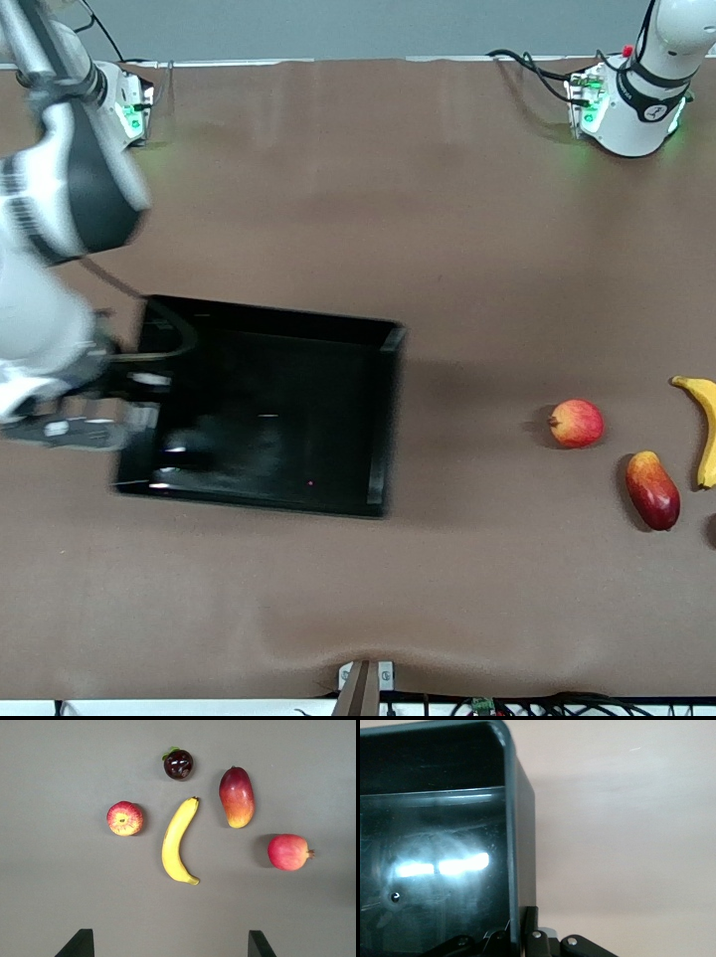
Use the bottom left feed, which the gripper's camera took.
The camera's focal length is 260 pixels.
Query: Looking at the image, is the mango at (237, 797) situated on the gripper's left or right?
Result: right
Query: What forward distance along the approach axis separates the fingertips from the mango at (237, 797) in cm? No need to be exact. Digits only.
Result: 36
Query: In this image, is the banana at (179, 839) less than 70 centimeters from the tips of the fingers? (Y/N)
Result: Y
